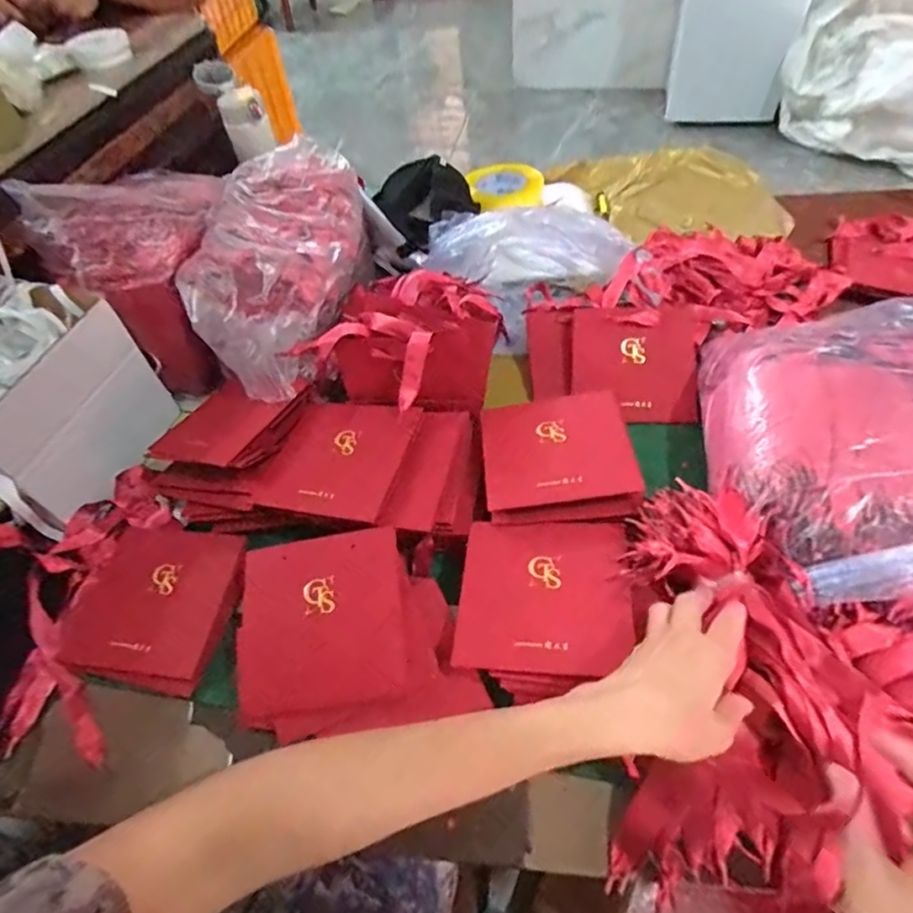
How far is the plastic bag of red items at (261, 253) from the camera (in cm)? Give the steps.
Opposite edges: (340, 155), (217, 357)
True size ≈ 28.0 cm
Apparent size = √((340 - 217)² + (357 - 155)²) = 237 px
Focal length ≈ 570 px
Distance = focal length · true size / apparent size = 570 · 28.0 / 237 = 67.3 cm
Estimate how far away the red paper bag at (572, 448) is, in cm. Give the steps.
Opposite edges: (483, 465), (638, 465)
True size ≈ 15.2 cm
Apparent size = 638 - 483 = 155 px
Distance = focal length · true size / apparent size = 570 · 15.2 / 155 = 55.9 cm
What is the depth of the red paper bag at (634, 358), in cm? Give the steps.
Opposite edges: (571, 365), (697, 365)
True size ≈ 14.8 cm
Apparent size = 697 - 571 = 126 px
Distance = focal length · true size / apparent size = 570 · 14.8 / 126 = 67.0 cm
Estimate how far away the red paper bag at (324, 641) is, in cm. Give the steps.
Opposite edges: (237, 697), (433, 646)
True size ≈ 17.3 cm
Apparent size = √((433 - 237)² + (697 - 646)²) = 203 px
Distance = focal length · true size / apparent size = 570 · 17.3 / 203 = 48.6 cm
